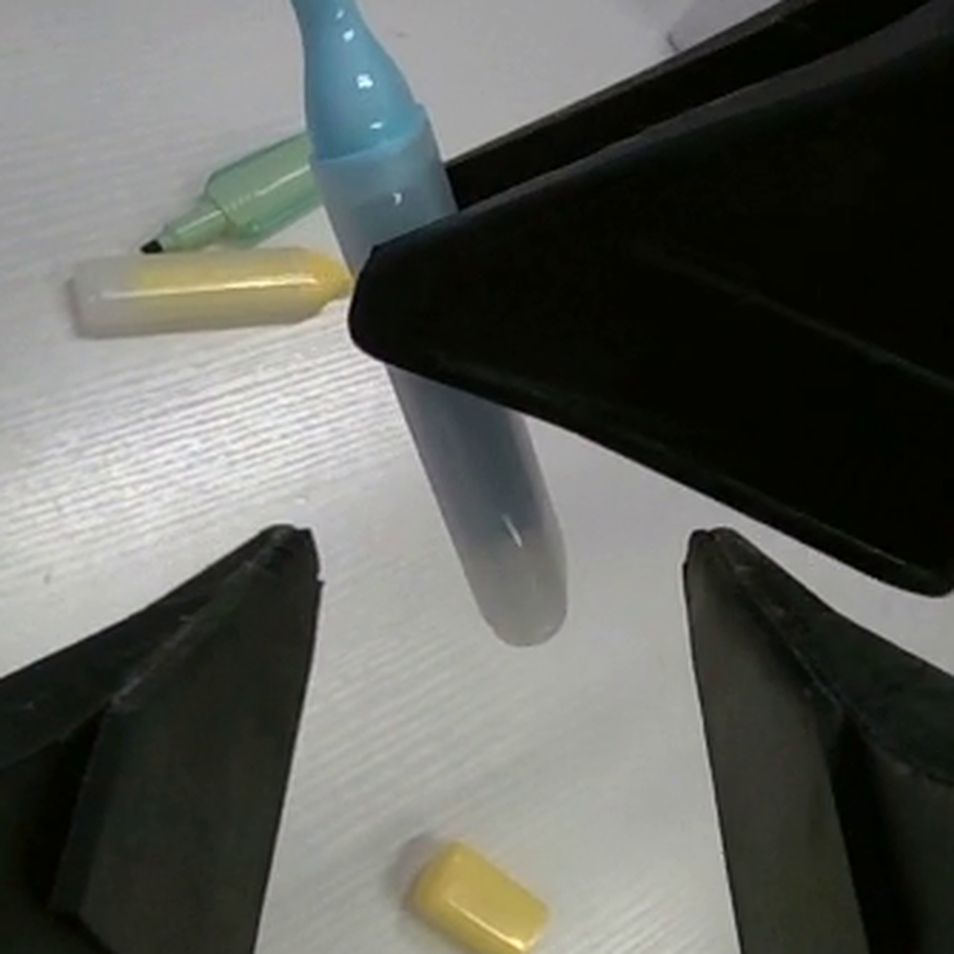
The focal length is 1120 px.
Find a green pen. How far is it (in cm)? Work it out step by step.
Location: (257, 195)
Opposite edges: (213, 171), (249, 242)
Size in pixels = sqrt((249 - 213)^2 + (242 - 171)^2) = 80 px
Actual size: about 2.8 cm
Depth = focal length * actual size / size in pixels = 1120 * 2.8 / 80 = 39.2 cm
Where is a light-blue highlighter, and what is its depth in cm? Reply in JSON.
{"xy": [377, 160], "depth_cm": 13.6}
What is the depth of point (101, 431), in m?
0.355
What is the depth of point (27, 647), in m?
0.323
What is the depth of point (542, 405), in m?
0.142
